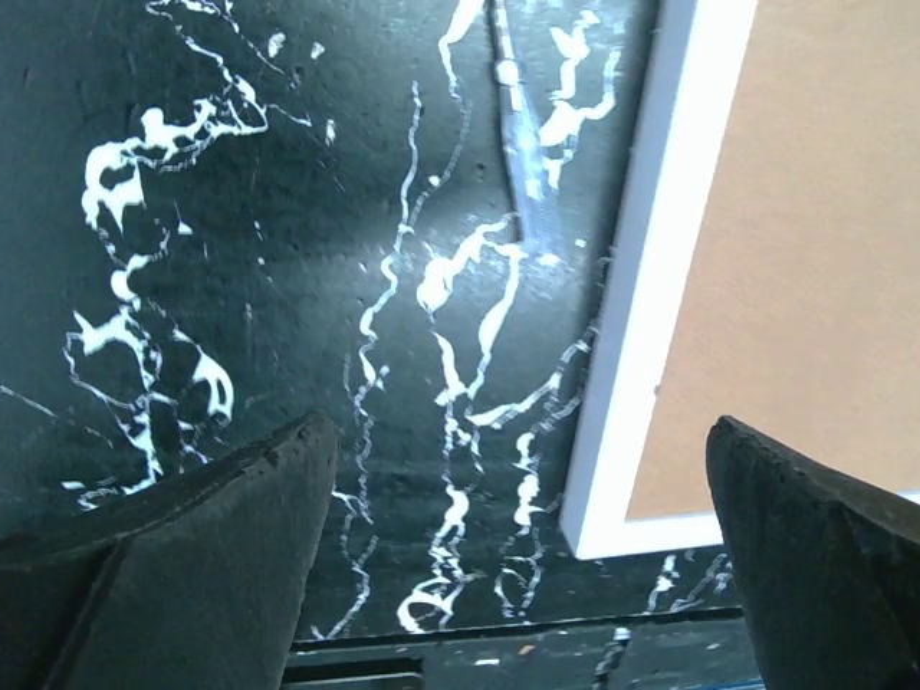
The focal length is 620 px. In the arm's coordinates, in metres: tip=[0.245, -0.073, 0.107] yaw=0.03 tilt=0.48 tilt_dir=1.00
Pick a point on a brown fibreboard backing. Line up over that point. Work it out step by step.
Brown fibreboard backing: at (914, 309)
Where the gripper would land: (449, 279)
Offset right in the picture ≈ 0.210 m
Offset up in the picture ≈ -0.029 m
Picture right, in the arm's axes = (cos(yaw), sin(yaw)) = (cos(0.03), sin(0.03)) = (1.000, 0.030)
Picture up, in the arm's axes = (-sin(yaw), cos(yaw)) = (-0.030, 1.000)
Move = offset right * picture right + offset up * picture up = 0.210 * (1.000, 0.030) + (-0.029) * (-0.030, 1.000) = (0.211, -0.023) m
Target = tip + move = (0.245, -0.073) + (0.211, -0.023) = (0.456, -0.096) m
Distance to move = sqrt(0.211^2 + (-0.023)^2) = 0.212 m
Lined up to begin with (within 0.02 m)? 0.212 >= 0.02, so no
